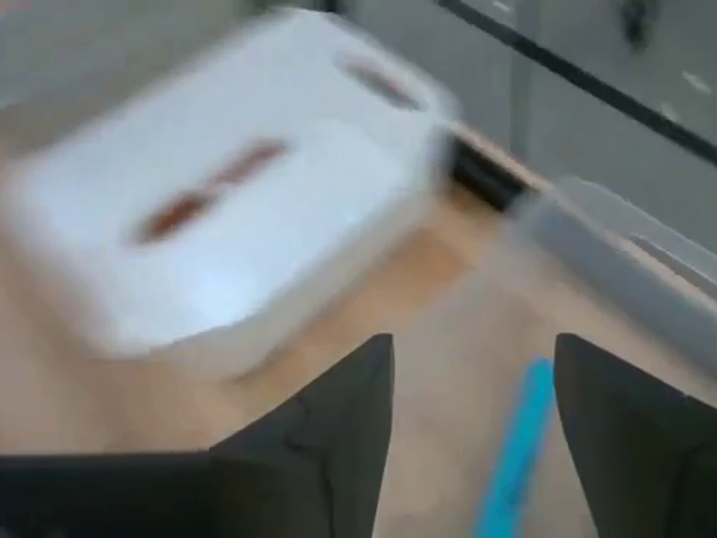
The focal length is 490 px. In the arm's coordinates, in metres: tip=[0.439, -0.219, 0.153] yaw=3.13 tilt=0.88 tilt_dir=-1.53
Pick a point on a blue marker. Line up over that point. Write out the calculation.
Blue marker: at (519, 434)
Where the gripper would land: (470, 461)
Gap right in the picture ≈ 0.024 m
Gap up in the picture ≈ 0.011 m
Picture right, in the arm's axes = (cos(yaw), sin(yaw)) = (cos(3.13), sin(3.13)) = (-1.000, 0.012)
Picture up, in the arm's axes = (-sin(yaw), cos(yaw)) = (-0.012, -1.000)
Move = gap right × picture right + gap up × picture up = 0.024 × (-1.000, 0.012) + 0.011 × (-0.012, -1.000) = (-0.024, -0.011) m
Target = tip + move = (0.439, -0.219) + (-0.024, -0.011) = (0.415, -0.230) m
Distance to move = √((-0.024)² + (-0.011)²) = 0.026 m
Lined up to begin with (within 0.02 m)? 0.026 ≥ 0.02, so no
